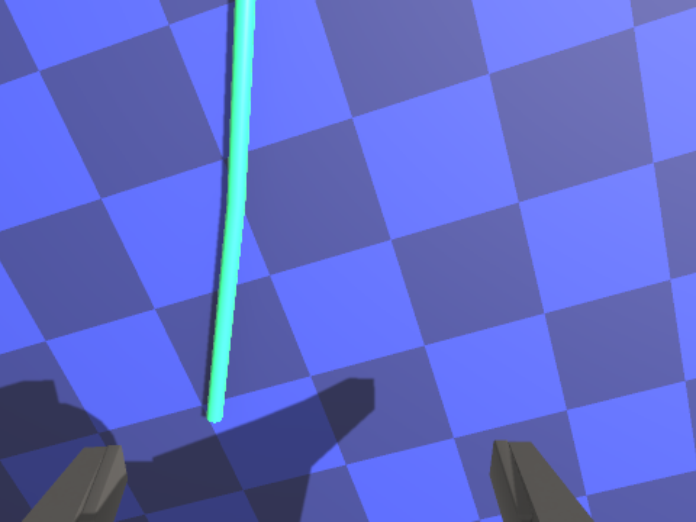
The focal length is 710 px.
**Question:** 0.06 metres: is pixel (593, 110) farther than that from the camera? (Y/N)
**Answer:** Y.

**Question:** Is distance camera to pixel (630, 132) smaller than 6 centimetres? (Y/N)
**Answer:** N.

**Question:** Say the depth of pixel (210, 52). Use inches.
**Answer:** Around 4.9 inches.

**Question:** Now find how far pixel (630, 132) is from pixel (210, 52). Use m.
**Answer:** Around 0.077 metres.

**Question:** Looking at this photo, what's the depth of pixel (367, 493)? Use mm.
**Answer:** Around 165 millimetres.

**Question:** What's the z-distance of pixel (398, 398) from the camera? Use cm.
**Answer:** Around 15.4 centimetres.

